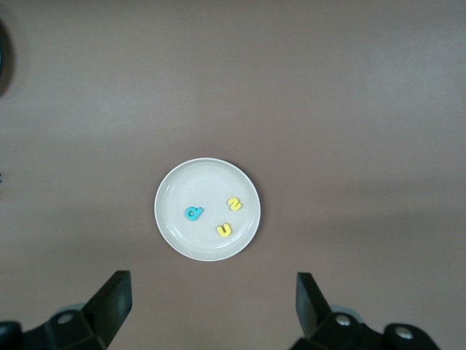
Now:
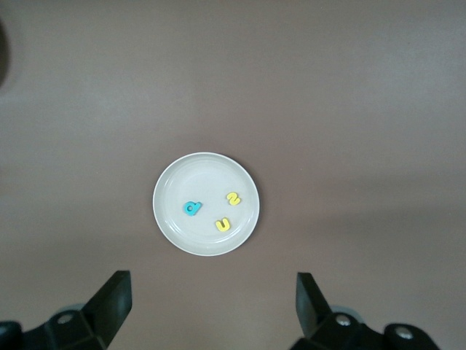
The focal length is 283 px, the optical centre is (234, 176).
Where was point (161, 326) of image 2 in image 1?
[161, 331]
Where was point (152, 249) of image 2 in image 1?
[153, 253]
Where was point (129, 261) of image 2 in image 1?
[130, 265]
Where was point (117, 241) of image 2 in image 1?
[118, 246]
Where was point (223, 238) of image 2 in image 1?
[224, 244]
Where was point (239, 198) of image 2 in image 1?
[240, 204]
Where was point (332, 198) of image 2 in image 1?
[332, 204]
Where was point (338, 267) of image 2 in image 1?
[339, 272]
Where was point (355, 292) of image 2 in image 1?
[356, 298]
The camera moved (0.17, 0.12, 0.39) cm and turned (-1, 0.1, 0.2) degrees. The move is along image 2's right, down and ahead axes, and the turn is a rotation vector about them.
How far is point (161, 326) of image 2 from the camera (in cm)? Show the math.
In image 1: (161, 331)
Lens distortion: small
Corrected for the turn = (161, 331) rotated by (1, -0.1, -0.2) degrees = (162, 325)
Parallax in x = 162 − 161 = 1 px, too small to triangulate
Depth by eye ≈ 59.7 cm
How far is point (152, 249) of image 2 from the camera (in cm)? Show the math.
In image 1: (153, 253)
Lens distortion: small
Corrected for the turn = (153, 253) rotated by (1, -0.1, -0.2) degrees = (153, 248)
Parallax in x = 153 − 152 = 1 px, too small to triangulate
Depth by eye ≈ 56.9 cm
